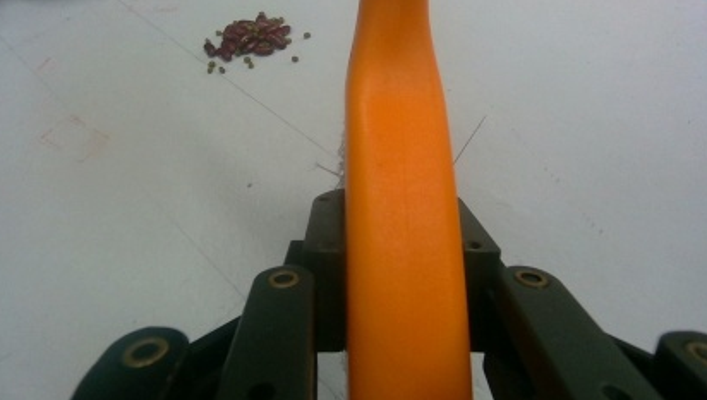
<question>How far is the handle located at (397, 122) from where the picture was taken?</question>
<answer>From the viewpoint of this photo, the handle located at (397, 122) is 8.4 cm away.</answer>
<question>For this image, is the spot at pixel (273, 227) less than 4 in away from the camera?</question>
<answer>no</answer>
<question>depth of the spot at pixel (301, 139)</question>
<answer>In this image, the depth of the spot at pixel (301, 139) is roughly 23.6 cm.</answer>
